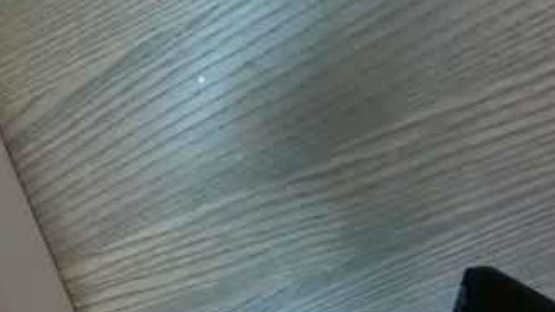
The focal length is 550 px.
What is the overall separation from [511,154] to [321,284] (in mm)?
148

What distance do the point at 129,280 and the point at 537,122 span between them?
0.29 m

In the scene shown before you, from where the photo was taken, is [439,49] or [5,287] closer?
[5,287]

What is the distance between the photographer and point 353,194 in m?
0.38

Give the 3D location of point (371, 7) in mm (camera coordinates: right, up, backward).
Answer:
(59, 95, -354)

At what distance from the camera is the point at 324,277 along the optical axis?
391 mm

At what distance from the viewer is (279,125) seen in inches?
14.58

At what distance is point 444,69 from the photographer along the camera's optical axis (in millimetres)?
362

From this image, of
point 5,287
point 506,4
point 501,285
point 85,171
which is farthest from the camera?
point 85,171

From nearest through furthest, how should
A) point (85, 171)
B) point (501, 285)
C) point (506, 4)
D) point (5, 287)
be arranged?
point (501, 285), point (5, 287), point (506, 4), point (85, 171)

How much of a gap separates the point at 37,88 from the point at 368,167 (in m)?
0.23

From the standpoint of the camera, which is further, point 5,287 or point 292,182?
point 292,182

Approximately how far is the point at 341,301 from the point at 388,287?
3.2cm

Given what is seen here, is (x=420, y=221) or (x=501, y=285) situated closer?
(x=501, y=285)

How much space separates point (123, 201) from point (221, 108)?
0.10 metres

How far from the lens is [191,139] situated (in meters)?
0.37

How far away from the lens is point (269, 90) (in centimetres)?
36.6

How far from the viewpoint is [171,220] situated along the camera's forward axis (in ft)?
1.26

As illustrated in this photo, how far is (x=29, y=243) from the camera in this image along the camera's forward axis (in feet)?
1.21

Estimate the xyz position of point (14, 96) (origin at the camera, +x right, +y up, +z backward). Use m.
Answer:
(-0.189, 0.041, -0.369)

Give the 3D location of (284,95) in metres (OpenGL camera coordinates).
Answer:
(0.003, 0.041, -0.366)

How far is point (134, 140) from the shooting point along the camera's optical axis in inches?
14.72

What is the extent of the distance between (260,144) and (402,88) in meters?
0.10
